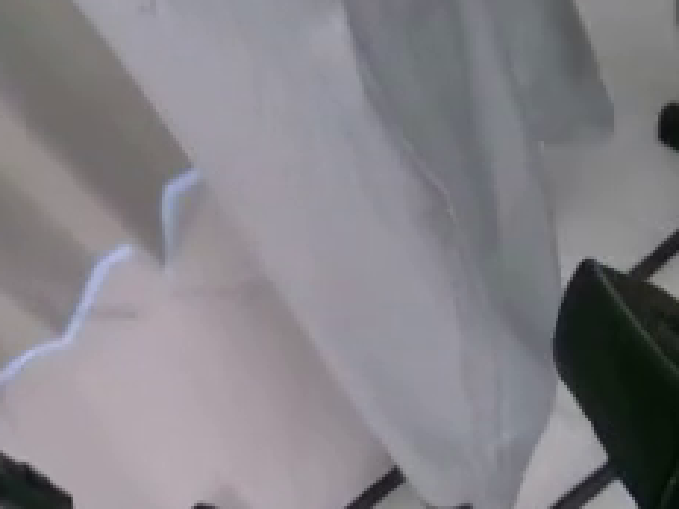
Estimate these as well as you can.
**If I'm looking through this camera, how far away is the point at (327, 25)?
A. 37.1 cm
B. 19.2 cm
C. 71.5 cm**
A. 37.1 cm

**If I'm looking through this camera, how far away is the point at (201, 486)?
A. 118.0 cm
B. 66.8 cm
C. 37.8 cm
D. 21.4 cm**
A. 118.0 cm

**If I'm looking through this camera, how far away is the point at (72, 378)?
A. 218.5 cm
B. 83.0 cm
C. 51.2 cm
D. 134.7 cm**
D. 134.7 cm

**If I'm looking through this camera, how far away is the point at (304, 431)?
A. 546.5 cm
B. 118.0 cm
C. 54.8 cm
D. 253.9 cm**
B. 118.0 cm

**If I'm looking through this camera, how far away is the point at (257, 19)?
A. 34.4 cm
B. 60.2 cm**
A. 34.4 cm

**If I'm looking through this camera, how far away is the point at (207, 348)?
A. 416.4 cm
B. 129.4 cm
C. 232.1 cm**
B. 129.4 cm

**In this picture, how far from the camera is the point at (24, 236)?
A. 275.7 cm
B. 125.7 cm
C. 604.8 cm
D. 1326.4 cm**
B. 125.7 cm

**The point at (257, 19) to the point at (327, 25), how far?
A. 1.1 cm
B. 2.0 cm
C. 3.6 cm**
C. 3.6 cm

